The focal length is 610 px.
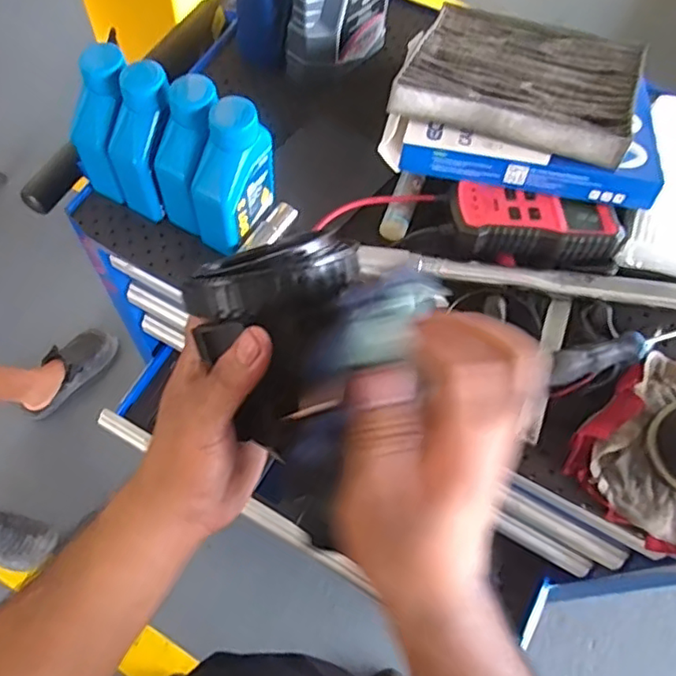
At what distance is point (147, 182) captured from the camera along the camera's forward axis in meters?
0.564

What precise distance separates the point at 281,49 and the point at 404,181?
0.226 meters

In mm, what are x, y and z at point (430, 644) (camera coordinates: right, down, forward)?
(42, 143, 292)

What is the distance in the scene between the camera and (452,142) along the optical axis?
1.945 feet

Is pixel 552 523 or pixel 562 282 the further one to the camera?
pixel 552 523

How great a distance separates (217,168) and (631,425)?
1.322ft

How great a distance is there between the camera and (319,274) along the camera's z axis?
30.4 cm

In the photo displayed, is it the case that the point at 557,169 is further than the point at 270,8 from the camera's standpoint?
No

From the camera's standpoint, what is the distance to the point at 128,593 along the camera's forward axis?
31.7 centimetres

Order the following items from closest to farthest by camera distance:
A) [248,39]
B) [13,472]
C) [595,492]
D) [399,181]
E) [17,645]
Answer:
[17,645], [595,492], [399,181], [248,39], [13,472]

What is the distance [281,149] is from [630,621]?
1.263m

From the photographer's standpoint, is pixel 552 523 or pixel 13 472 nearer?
pixel 552 523

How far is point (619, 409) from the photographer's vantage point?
0.528 m

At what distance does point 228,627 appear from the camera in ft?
2.620

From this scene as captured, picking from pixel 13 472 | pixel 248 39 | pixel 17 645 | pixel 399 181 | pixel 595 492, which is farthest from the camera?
pixel 13 472

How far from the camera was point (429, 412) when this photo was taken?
0.271 m

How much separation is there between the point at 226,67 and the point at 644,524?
2.102 ft

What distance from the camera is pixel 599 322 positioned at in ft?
1.866

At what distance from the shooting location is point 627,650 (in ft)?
4.406

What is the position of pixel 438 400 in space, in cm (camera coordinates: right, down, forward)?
(4.2, 2.7, 27.0)

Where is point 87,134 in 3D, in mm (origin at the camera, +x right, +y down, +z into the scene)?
(-233, -190, 553)

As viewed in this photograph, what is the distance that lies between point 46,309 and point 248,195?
160.5 cm

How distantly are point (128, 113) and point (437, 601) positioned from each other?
0.467 meters
